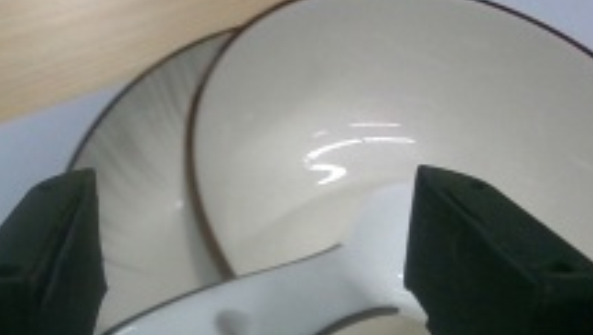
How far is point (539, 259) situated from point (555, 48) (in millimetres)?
105

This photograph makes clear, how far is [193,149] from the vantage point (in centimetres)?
11.7

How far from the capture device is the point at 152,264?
168 millimetres

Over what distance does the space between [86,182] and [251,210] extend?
92 mm

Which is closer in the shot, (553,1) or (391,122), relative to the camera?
(391,122)

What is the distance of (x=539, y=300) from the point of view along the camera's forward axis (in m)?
0.07

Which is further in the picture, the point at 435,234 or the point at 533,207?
the point at 533,207

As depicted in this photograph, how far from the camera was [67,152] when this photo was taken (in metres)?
0.19

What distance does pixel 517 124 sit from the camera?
6.72 inches

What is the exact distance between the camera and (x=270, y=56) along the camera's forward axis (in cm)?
14.6

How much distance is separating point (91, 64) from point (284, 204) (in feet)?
0.38

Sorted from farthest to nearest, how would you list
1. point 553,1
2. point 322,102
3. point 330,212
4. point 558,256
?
1. point 553,1
2. point 330,212
3. point 322,102
4. point 558,256

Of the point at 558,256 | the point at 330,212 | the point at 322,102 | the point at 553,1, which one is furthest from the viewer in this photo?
the point at 553,1

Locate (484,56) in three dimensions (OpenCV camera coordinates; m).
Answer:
(0.048, -0.029, 0.167)

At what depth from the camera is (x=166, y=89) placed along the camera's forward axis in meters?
0.18

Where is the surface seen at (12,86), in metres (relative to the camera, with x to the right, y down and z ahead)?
(-0.115, -0.033, 0.226)

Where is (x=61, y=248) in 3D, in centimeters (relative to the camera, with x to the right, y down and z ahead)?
(-3.1, 1.1, 7.5)

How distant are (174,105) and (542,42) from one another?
0.10 m

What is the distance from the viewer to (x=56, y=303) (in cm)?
7.2

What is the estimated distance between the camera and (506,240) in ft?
0.26

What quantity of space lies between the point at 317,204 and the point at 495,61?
64mm

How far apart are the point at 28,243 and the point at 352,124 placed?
11.4 cm

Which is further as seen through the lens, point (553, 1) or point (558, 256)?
point (553, 1)
